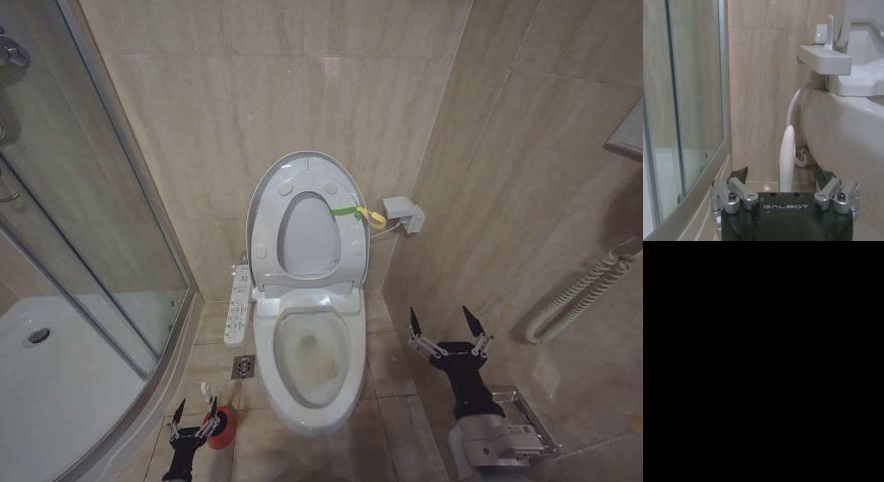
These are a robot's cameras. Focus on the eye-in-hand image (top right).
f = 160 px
(1) For my depth test, please say which of the point at (x=696, y=19) and the point at (x=849, y=72) is the farther object.
Solution: point at (x=696, y=19)
(2) For my depth test, please say which of the point at (x=691, y=185) and the point at (x=755, y=117) is the farther object.
Solution: point at (x=755, y=117)
(3) For my depth test, please say which of the point at (x=708, y=178) and the point at (x=690, y=220) is the farther object.
Solution: point at (x=708, y=178)
(4) From the camera's point of view, is the point at (x=810, y=90) more than 70 cm away? (yes/no)
Solution: no
(5) How far are the point at (x=691, y=185) and the point at (x=810, y=90) from each other, in cm? Just the number.
Solution: 47.9
(6) what is distance between the point at (x=755, y=117) and the point at (x=708, y=178)
Answer in cm. Just the number.
Solution: 27.6
